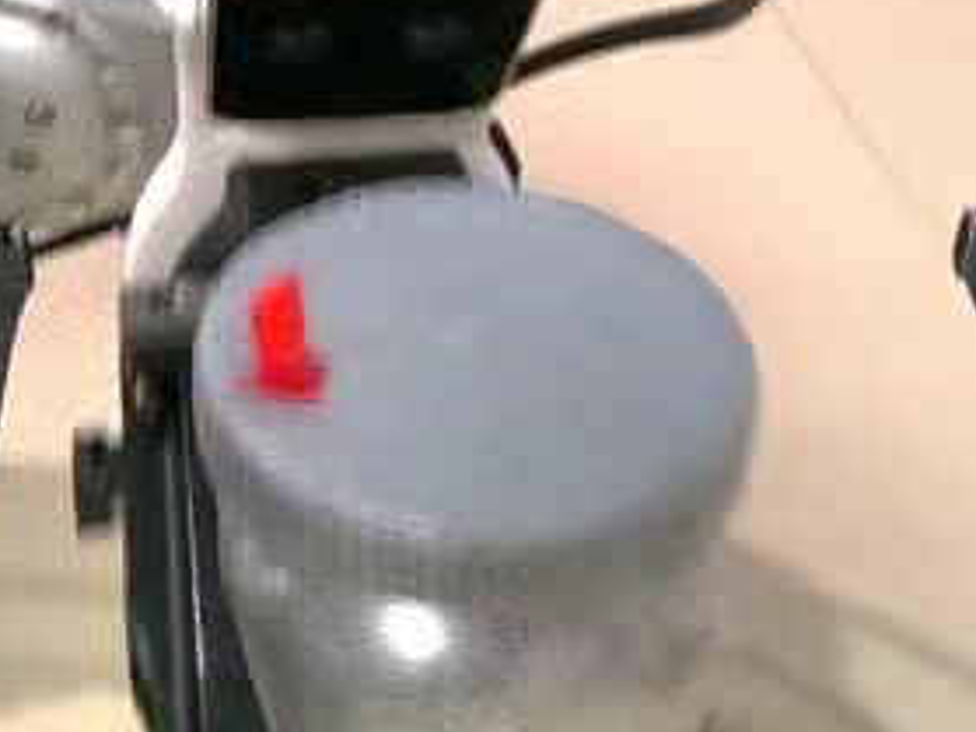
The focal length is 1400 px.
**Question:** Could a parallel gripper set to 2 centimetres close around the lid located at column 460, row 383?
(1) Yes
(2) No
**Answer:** 2

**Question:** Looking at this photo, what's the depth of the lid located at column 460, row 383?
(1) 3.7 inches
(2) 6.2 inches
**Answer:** 1

